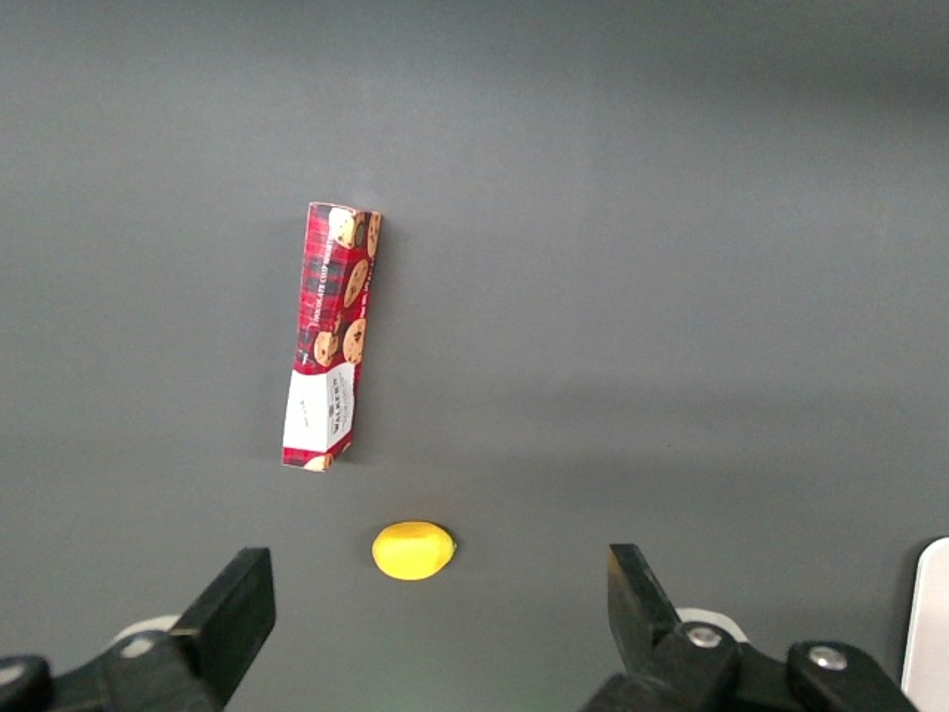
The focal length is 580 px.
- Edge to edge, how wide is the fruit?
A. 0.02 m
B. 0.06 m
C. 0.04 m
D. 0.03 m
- B
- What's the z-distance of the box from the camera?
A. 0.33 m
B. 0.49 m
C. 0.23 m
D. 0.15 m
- B
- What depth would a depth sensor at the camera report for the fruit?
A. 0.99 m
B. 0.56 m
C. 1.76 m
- B
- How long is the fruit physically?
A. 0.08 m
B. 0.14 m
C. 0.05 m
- A
